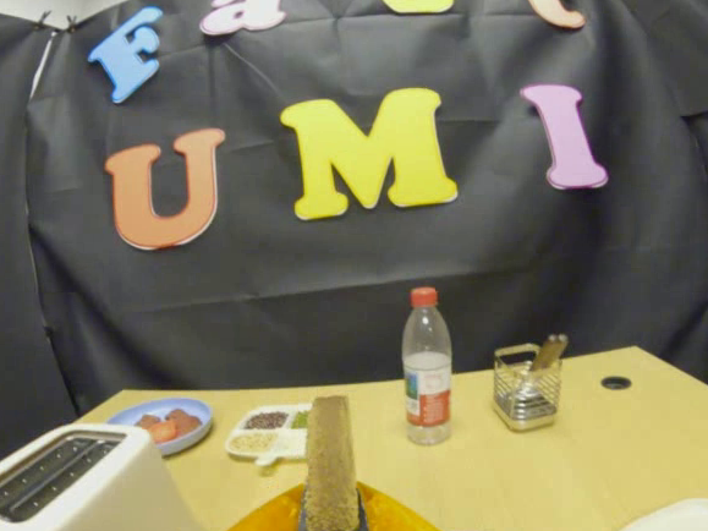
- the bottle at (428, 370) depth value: 45.8 centimetres
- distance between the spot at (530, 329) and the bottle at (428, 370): 49.9 centimetres
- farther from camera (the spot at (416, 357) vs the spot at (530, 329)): The spot at (530, 329)
